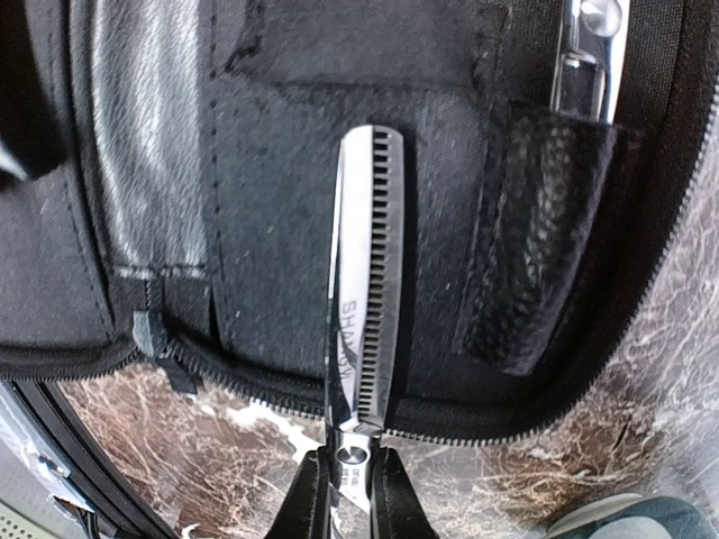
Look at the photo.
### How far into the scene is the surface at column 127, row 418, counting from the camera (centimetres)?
13.0 cm

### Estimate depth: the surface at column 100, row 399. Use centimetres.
12.6 cm

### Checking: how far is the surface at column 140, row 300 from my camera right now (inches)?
3.3 in

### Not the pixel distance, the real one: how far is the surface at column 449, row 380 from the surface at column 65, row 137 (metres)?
0.103 m

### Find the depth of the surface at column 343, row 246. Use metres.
0.066 m

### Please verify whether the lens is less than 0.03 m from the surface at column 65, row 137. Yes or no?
no

